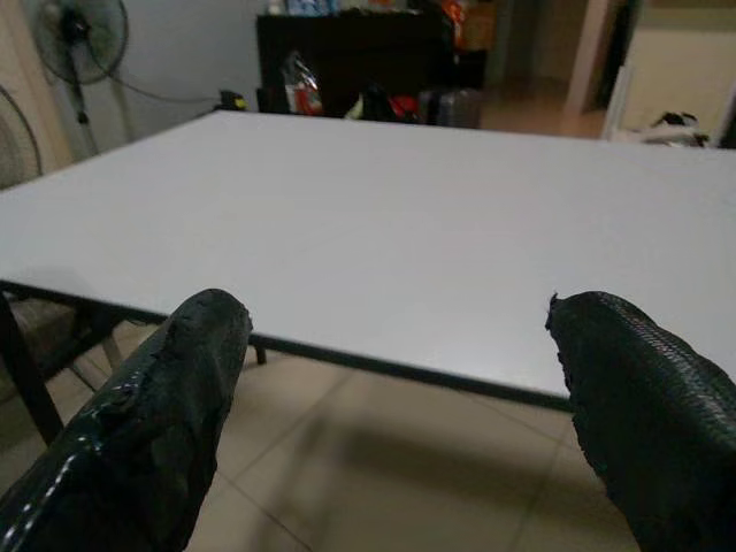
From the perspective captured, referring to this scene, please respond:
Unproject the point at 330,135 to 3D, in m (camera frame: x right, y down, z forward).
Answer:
(-0.066, -0.249, 0.854)

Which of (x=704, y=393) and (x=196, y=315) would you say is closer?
(x=704, y=393)

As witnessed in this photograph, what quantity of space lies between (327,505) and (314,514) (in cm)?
2.9

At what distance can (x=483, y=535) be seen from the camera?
0.837m

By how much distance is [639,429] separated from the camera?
7.1 centimetres

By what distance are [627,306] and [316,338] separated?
0.891 feet

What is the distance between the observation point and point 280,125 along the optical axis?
0.893 m

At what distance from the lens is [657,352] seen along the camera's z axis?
73 millimetres

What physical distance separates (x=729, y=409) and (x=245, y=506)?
983 millimetres

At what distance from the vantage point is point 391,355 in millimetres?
323

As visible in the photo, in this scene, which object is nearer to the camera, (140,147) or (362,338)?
(362,338)

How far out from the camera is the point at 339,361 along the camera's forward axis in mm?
335

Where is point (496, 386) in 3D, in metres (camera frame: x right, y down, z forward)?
(0.083, 0.075, 0.299)

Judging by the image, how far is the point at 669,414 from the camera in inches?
2.57

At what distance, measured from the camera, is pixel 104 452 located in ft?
0.192

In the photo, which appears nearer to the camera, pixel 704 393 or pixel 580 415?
pixel 704 393

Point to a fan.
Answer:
(93, 35)
